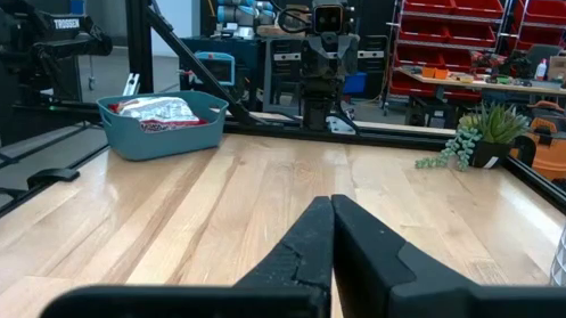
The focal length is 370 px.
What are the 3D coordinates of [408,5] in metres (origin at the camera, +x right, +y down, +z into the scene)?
(1.222, -1.498, 3.503)

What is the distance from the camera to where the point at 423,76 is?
9.707ft

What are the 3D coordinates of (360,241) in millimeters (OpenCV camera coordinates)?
(16, 17, 75)

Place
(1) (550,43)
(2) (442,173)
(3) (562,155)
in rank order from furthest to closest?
1. (1) (550,43)
2. (3) (562,155)
3. (2) (442,173)

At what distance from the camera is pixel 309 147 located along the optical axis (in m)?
0.717

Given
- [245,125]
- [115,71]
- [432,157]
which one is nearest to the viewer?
[432,157]

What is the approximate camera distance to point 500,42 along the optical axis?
359.9cm

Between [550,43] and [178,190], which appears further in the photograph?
[550,43]

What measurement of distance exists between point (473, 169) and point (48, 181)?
0.684 meters

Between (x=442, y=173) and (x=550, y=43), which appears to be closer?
(x=442, y=173)

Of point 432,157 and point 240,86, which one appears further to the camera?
point 240,86

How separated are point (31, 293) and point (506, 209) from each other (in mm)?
573

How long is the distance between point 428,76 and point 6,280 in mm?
3108

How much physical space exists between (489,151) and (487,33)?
3535 millimetres

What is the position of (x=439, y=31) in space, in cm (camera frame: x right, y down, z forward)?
(155.1, -126.6, 356.9)

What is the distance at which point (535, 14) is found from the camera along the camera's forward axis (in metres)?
3.470

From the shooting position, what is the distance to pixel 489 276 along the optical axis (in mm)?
379

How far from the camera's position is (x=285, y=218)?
463mm

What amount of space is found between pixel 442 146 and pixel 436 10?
10.808 ft

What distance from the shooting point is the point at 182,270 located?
0.360 metres

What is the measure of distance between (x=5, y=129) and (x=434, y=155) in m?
3.280

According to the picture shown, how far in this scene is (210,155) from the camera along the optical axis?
0.645 metres

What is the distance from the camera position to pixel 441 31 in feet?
11.644
